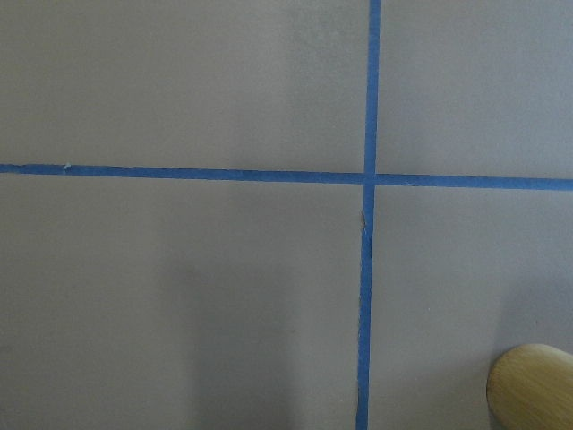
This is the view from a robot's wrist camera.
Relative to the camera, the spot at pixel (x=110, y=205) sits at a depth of 38.6 centimeters.
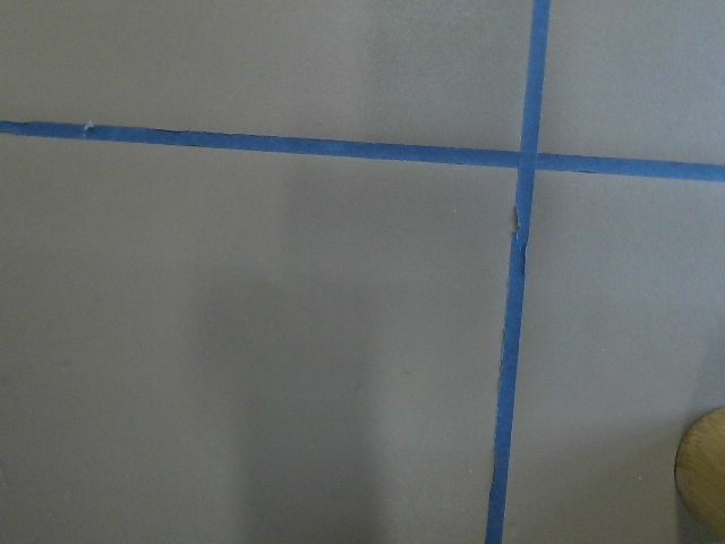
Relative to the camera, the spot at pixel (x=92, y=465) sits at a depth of 34.3 centimeters.
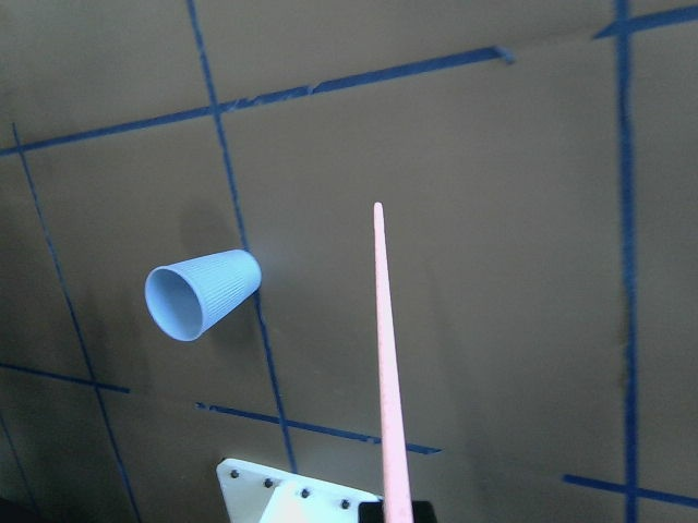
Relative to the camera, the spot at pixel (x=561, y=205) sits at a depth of 40.9 centimeters.
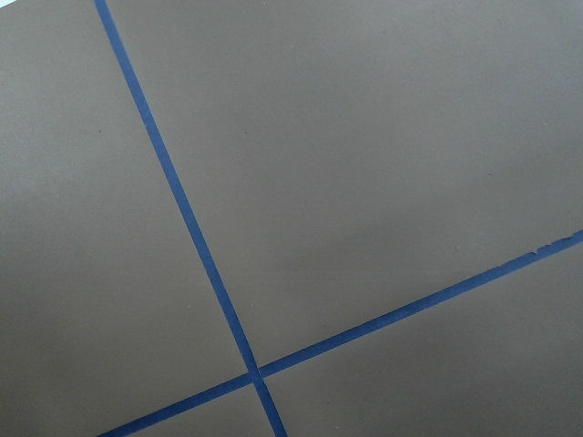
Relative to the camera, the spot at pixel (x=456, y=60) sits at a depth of 38.0 centimeters.
